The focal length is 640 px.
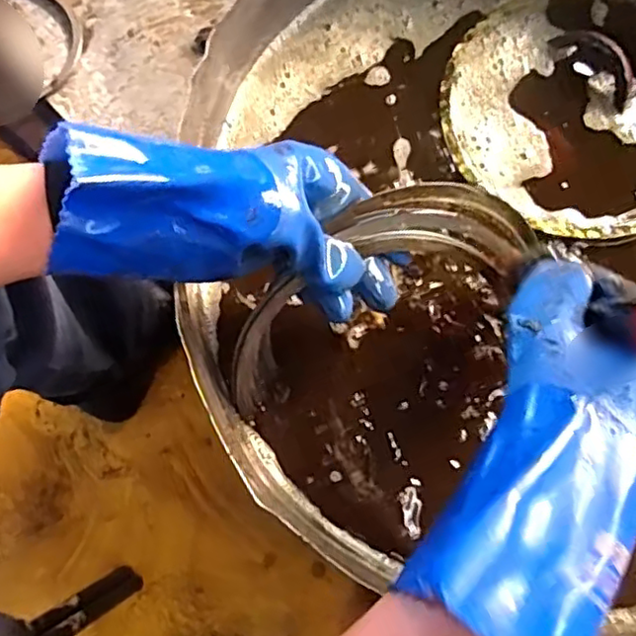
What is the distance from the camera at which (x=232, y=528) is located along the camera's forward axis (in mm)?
736

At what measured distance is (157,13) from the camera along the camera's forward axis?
84.9cm

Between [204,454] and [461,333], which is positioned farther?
[204,454]

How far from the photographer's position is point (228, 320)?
48.4 centimetres

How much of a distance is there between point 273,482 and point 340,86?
1.042 feet

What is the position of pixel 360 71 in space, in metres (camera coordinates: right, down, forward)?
(0.034, -0.201, 0.524)

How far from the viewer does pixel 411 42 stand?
529 mm

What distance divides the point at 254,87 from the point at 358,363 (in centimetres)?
23.9

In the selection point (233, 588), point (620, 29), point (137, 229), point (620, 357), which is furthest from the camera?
point (233, 588)

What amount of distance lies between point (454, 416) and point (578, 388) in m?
0.170

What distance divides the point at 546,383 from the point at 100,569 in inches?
24.30

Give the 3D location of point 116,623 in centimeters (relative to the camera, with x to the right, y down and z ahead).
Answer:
(-23.6, 35.6, 72.7)

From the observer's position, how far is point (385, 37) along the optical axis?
0.528m

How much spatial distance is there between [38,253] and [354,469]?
0.254 metres

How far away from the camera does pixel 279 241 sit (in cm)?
36.5

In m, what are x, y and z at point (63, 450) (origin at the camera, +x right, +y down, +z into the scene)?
(-0.313, 0.163, 0.765)

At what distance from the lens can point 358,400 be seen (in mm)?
464

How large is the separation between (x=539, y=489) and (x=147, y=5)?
32.56 inches

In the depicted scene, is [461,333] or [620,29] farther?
[620,29]

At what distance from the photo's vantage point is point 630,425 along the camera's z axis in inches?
11.46

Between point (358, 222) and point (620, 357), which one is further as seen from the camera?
point (358, 222)

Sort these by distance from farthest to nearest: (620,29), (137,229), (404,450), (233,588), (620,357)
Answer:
(233,588) → (620,29) → (404,450) → (137,229) → (620,357)

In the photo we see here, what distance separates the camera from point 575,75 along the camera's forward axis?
51.1cm
